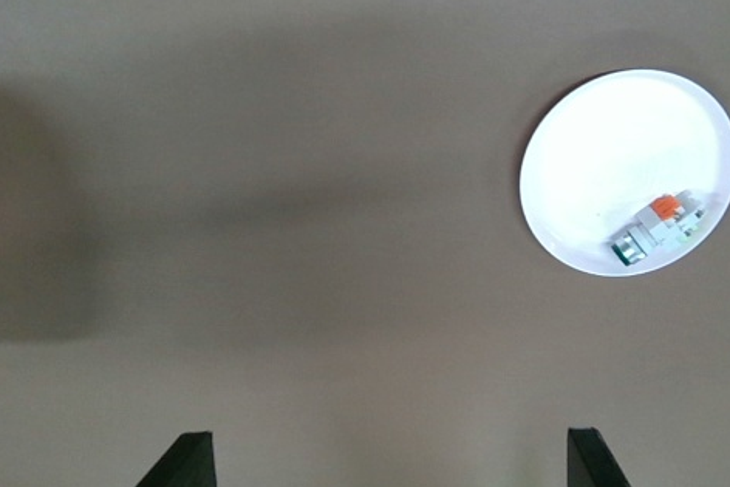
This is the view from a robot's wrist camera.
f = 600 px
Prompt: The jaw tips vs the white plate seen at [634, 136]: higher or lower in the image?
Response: lower

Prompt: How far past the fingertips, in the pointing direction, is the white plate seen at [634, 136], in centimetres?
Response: roughly 35.6 centimetres

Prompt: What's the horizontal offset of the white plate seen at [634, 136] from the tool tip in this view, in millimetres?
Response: 188 millimetres to the right

